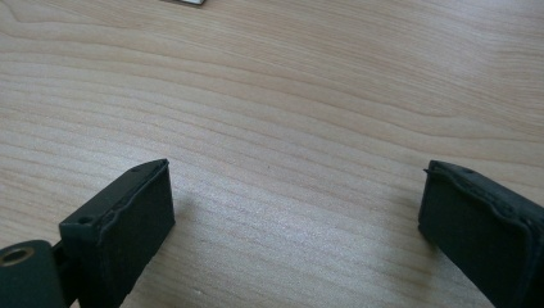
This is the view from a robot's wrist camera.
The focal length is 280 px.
Say the depth of the point at x=76, y=146. Give it in meters. A rough figure will do. Return JSON. Answer: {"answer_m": 0.11}
Find the depth of the point at x=300, y=107. Give it in meters. A rough figure will do. Return JSON. Answer: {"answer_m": 0.12}
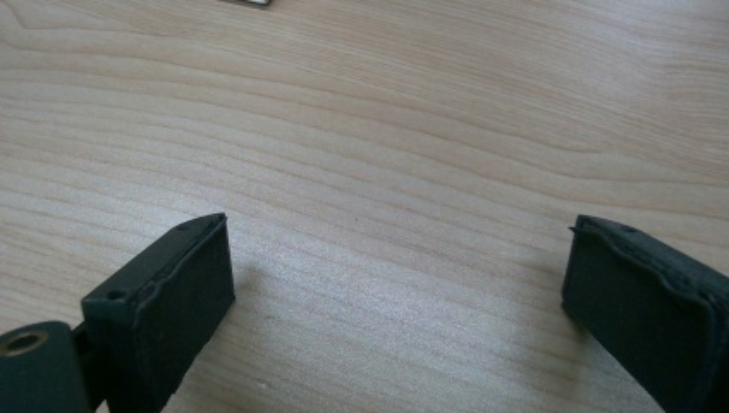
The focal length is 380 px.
Say the depth of the point at x=95, y=260. Give it in meters. A rough figure will do. Return JSON. Answer: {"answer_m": 0.10}
Find the depth of the point at x=399, y=28. Give it in meters. A rough figure will do. Return JSON. Answer: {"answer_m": 0.15}
